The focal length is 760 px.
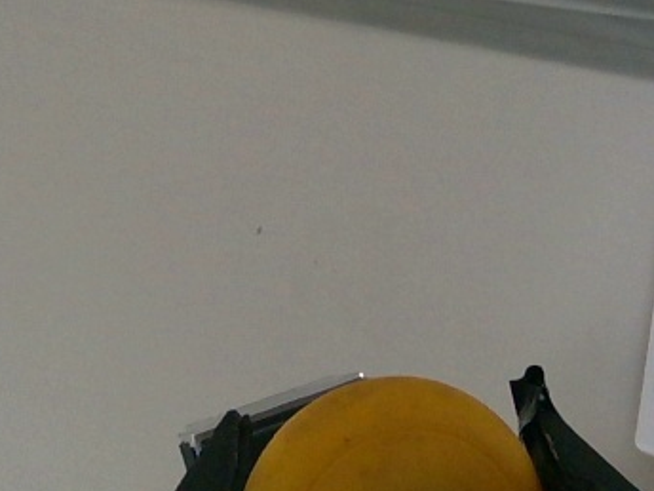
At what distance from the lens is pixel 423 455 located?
83mm

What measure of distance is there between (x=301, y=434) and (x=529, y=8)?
0.81 m

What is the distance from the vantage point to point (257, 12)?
811mm

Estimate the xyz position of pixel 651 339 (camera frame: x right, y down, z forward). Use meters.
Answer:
(0.330, 0.096, 0.784)

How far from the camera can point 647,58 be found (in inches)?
32.06

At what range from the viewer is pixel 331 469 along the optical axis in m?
0.08

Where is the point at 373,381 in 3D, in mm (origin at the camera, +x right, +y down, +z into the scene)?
(5, 16, 88)

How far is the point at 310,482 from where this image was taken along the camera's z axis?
0.262 ft

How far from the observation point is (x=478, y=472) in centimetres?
8.4

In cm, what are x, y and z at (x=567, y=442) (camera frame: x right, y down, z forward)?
(2.8, 2.3, 8.8)

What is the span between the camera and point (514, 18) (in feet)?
2.67

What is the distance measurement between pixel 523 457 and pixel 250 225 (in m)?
0.71

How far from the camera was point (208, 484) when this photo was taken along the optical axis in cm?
8.0

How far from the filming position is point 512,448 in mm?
88

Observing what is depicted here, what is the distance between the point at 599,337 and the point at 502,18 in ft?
1.15
